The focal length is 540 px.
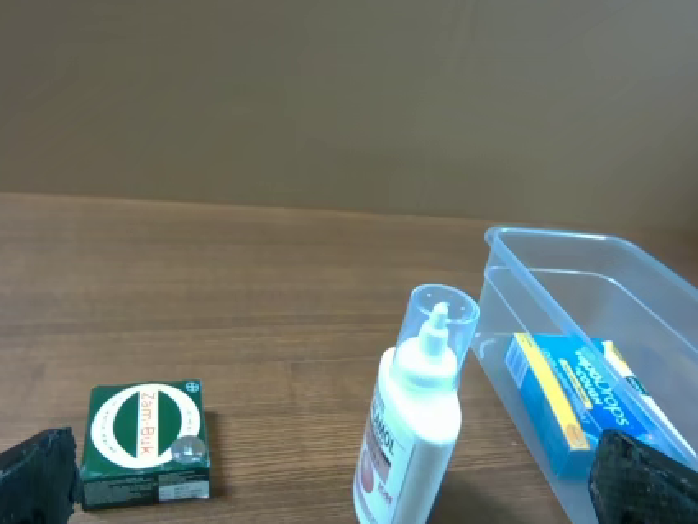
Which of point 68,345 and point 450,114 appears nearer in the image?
point 68,345

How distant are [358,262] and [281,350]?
0.548 ft

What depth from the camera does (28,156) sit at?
53.1 centimetres

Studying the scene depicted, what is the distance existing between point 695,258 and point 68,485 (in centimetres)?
77.4

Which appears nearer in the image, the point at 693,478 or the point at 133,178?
the point at 693,478

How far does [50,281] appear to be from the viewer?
42.4 cm

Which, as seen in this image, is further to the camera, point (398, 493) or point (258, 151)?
point (258, 151)

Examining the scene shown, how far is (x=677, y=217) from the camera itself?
0.731m

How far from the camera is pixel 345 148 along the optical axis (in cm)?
58.9

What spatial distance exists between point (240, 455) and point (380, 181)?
1.266 feet

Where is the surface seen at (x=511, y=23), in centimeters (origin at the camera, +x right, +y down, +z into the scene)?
(16.6, -24.4, 55.0)

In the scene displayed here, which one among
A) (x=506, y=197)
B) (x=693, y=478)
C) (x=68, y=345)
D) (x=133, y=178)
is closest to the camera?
(x=693, y=478)

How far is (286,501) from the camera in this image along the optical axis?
0.284 meters

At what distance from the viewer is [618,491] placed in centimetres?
8.7

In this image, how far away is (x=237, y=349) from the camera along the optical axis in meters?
0.390

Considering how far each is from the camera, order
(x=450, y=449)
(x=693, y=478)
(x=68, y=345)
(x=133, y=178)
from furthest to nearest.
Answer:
(x=133, y=178) → (x=68, y=345) → (x=450, y=449) → (x=693, y=478)

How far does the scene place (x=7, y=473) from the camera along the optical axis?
0.243ft

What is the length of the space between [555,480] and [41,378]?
1.069ft

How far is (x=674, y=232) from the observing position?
2.447 ft

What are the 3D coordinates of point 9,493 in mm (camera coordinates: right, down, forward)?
(-49, 33, 74)

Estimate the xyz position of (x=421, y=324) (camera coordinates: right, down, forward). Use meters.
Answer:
(0.030, 0.026, 0.224)

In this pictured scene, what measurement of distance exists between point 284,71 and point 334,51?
0.173ft

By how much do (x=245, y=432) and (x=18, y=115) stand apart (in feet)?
1.319
